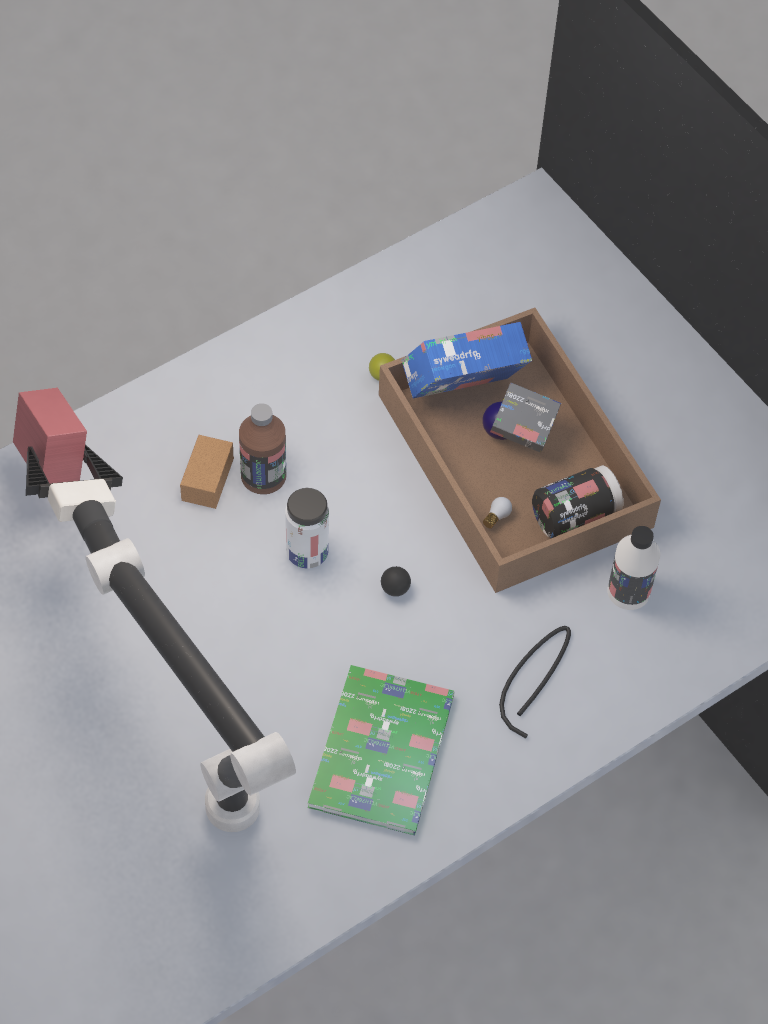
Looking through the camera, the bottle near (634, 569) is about 9.7 feet away.
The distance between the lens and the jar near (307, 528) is 9.8 feet.
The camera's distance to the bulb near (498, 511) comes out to 10.2 feet.
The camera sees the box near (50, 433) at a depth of 9.7 feet.
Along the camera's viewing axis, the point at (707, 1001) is 12.1 feet out.
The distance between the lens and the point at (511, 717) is 9.7 feet.
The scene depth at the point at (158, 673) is 9.7 feet.
